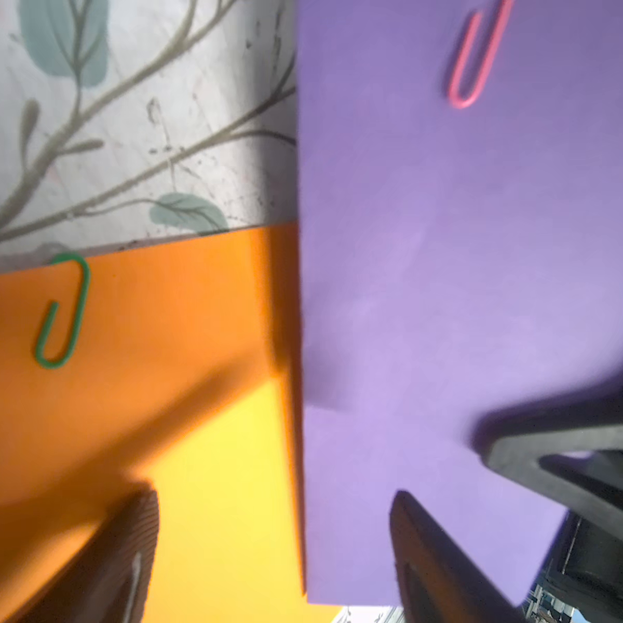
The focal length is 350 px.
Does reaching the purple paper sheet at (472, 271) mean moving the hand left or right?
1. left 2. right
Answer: 2
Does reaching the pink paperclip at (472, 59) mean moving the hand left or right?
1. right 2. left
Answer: 1
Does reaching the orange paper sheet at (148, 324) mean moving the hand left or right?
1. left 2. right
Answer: 1
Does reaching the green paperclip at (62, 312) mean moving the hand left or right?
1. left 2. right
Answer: 1
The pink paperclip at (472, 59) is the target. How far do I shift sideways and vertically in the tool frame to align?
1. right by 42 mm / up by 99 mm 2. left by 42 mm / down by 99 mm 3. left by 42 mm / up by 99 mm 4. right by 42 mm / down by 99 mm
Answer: 1
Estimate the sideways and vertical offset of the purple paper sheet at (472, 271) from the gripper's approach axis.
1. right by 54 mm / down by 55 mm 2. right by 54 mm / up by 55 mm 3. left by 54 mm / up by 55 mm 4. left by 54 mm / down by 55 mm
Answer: 2
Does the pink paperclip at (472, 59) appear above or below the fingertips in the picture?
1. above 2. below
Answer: 1
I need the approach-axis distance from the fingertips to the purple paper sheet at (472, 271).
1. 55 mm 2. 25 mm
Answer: 2
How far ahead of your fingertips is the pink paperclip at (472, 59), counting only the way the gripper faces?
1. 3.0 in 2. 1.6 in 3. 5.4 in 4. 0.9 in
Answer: 4
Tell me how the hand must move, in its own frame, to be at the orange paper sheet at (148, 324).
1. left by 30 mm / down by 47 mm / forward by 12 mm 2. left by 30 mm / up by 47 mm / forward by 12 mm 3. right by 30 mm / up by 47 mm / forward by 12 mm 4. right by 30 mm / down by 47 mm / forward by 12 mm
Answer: 2
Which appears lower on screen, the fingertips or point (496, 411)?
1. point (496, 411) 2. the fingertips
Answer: 2
